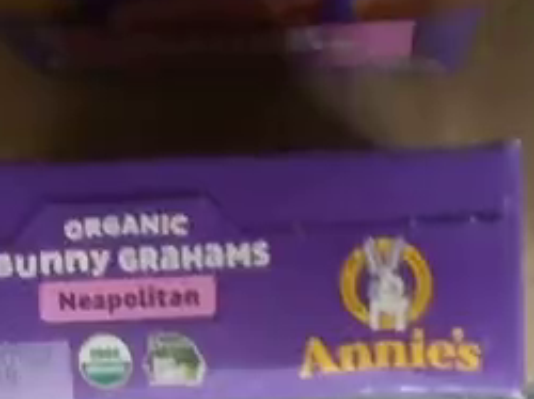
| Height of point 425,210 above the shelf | 20.2 centimeters |
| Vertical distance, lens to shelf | 42.5 centimeters |
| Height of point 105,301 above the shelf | 20.3 centimeters |
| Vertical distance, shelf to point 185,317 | 20.3 centimeters |
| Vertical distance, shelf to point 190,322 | 20.3 centimeters |
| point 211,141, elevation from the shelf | 0.0 centimeters |
